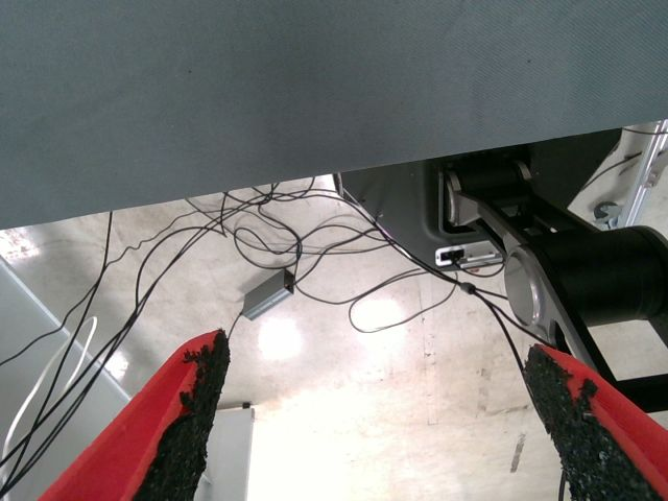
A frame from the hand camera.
Estimate the distance from the camera to point (478, 225).
[A] 542mm
[B] 811mm
[C] 1214mm
[D] 1817mm
=> B
Camera distance of point (365, 434)?
[A] 7845mm
[B] 2294mm
[C] 4242mm
=> B
I need to know which is nearer the camera, point (523, 44) or point (567, 381).
[A] point (567, 381)
[B] point (523, 44)
=> A
So how far away from us is point (130, 278) in this picture?
[A] 1411mm
[B] 2144mm
=> A
